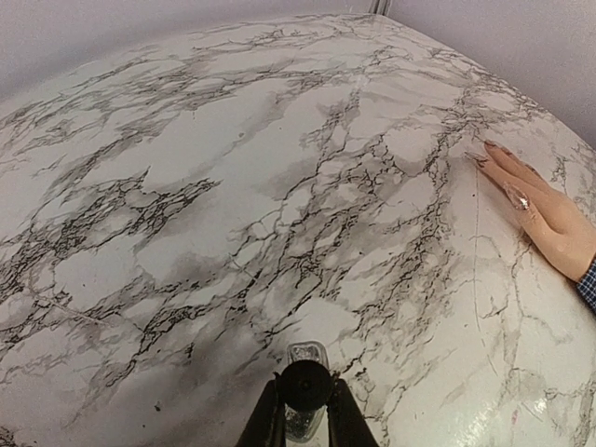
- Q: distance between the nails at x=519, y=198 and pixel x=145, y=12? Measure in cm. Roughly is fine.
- Pixel x=145, y=12 lies at a distance from the nails at x=519, y=198 of about 52 cm.
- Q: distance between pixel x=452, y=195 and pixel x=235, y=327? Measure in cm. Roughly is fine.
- Pixel x=235, y=327 lies at a distance from pixel x=452, y=195 of about 19 cm.
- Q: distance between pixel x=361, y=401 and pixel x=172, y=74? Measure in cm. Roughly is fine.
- Pixel x=172, y=74 lies at a distance from pixel x=361, y=401 of about 35 cm.
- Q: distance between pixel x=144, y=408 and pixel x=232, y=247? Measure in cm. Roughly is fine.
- Pixel x=232, y=247 lies at a distance from pixel x=144, y=408 of about 10 cm.
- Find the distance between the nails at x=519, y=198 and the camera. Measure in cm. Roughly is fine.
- The range from the camera to the nails at x=519, y=198 is 20 cm.
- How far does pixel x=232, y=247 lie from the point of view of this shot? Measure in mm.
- Pixel x=232, y=247 appears at a camera distance of 179 mm.
